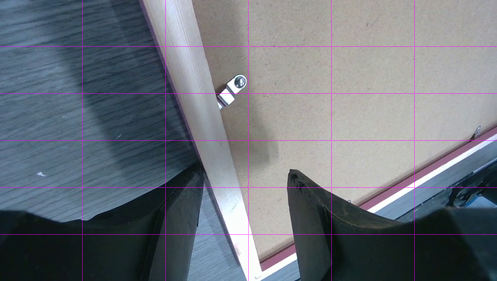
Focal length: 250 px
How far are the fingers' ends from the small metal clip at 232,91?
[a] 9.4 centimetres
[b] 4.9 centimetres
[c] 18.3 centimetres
b
